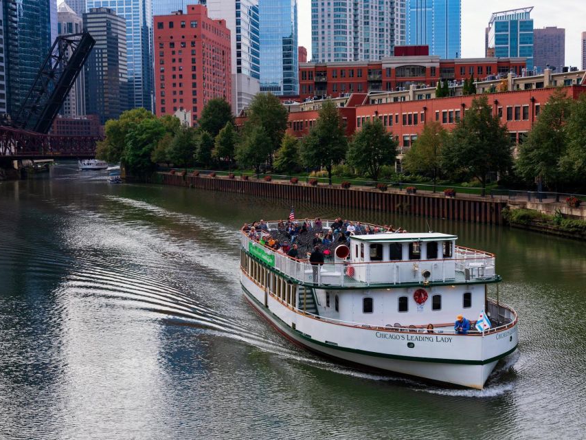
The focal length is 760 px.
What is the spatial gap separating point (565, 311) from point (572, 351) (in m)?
5.24

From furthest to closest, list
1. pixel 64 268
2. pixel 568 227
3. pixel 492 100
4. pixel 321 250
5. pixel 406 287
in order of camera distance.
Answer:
pixel 492 100 → pixel 568 227 → pixel 64 268 → pixel 321 250 → pixel 406 287

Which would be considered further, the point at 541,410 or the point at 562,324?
the point at 562,324

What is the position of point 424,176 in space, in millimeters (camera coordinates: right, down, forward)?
(12523, -4163, 72702)

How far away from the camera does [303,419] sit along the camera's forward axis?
19733 millimetres

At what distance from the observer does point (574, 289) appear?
3320cm

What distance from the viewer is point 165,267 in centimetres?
3972

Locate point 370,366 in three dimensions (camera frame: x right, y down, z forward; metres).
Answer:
(2.26, 4.24, 22.15)

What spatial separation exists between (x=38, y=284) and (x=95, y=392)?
52.0 feet

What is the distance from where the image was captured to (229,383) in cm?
2210

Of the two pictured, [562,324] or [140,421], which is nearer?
[140,421]

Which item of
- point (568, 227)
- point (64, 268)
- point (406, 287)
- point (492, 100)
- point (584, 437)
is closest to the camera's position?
point (584, 437)

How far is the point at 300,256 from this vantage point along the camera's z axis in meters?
27.3

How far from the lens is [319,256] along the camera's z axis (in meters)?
23.9

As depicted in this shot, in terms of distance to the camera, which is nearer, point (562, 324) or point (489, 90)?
point (562, 324)

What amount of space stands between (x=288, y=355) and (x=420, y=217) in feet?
122

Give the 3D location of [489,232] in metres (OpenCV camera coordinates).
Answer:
(13.16, 0.85, 50.98)

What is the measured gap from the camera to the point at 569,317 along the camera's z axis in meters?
28.5

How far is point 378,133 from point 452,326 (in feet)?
171

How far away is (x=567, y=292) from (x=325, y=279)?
14357mm

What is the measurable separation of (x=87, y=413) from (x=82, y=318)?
31.1ft

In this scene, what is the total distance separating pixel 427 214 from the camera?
60.5 meters

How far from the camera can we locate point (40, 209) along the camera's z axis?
7134 cm
